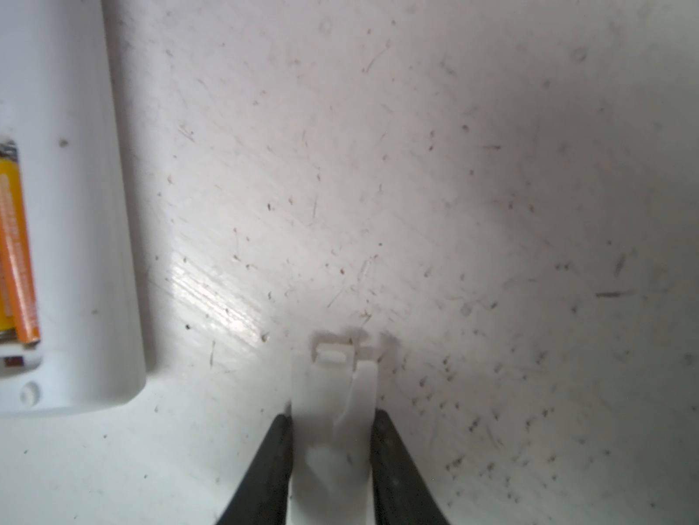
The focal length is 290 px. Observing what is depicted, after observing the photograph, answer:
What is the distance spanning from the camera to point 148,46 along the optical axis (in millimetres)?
79

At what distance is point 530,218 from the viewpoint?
0.09m

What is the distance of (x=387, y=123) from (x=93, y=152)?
7.9cm

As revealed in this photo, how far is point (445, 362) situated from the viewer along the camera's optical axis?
9.6cm

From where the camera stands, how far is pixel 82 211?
7.0 cm

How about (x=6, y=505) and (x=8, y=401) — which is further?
(x=6, y=505)

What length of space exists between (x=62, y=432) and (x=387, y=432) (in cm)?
10.6

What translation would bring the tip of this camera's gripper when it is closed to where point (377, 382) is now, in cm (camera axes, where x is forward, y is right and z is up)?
(0.1, 1.6, 1.3)

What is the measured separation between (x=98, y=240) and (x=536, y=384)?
0.442 ft

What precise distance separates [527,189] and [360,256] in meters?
0.05

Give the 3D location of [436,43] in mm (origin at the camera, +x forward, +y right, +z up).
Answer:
(84, 24, 58)

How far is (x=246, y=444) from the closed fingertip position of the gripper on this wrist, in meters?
0.03

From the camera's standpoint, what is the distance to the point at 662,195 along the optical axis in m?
0.09

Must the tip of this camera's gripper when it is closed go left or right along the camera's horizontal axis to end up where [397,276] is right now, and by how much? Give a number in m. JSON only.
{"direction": "right", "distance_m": 0.022}

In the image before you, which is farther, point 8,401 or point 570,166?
point 570,166

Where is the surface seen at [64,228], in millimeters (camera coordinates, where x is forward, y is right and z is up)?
(69, -71, 8)

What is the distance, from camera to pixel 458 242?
0.300ft

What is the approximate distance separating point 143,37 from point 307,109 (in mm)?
50

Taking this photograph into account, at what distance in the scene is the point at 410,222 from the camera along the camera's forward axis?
9.0cm

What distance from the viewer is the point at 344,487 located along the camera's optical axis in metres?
0.09

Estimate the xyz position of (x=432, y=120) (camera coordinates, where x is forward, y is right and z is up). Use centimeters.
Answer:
(8.7, 2.4, 3.8)

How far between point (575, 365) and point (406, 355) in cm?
5.3

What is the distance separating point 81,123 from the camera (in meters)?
0.07

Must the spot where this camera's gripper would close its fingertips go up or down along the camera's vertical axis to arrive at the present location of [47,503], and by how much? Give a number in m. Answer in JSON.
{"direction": "down", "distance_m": 0.028}
